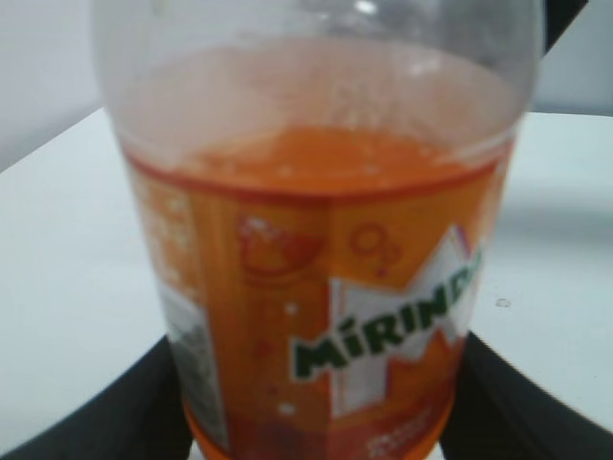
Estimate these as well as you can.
Please report the distance between the lens and point (560, 425). Spell it out.
Seven centimetres
Which is the closer of the two, point (63, 268) or point (518, 361)?
Point (518, 361)
depth from camera for point (551, 439)
Spell it out.
Seven centimetres
